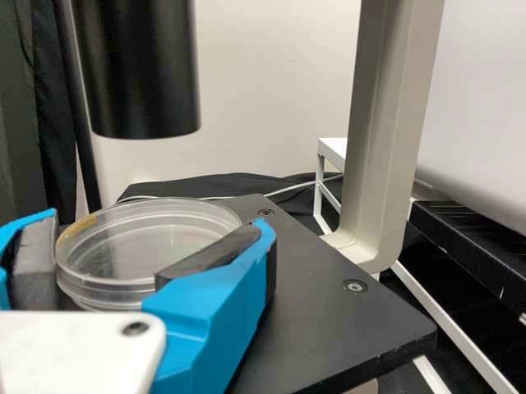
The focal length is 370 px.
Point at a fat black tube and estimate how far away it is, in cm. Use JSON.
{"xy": [139, 74], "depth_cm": 13.6}
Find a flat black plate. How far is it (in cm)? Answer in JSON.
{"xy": [329, 321], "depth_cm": 16.8}
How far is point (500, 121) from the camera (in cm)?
26.1
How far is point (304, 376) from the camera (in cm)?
14.0
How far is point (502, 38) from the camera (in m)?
0.253
